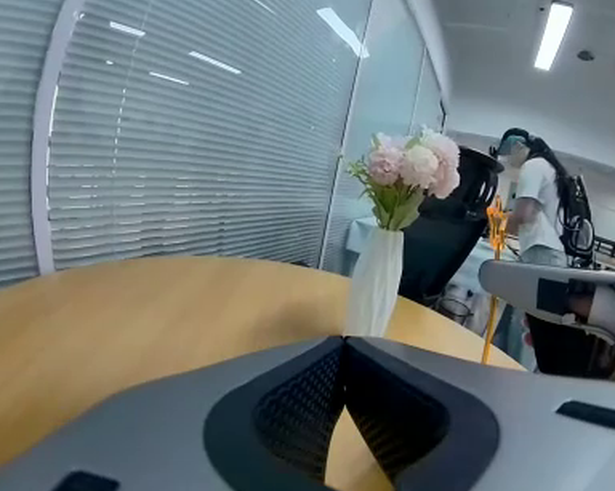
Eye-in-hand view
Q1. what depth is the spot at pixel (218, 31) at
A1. Approximately 503 millimeters.

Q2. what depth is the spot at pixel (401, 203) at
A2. Approximately 291 millimeters.

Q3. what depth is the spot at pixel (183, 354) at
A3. Approximately 336 millimeters.

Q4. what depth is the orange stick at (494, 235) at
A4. Approximately 155 millimeters.

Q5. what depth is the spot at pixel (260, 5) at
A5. Approximately 537 millimeters.

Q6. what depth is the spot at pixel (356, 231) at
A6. Approximately 1494 millimeters.

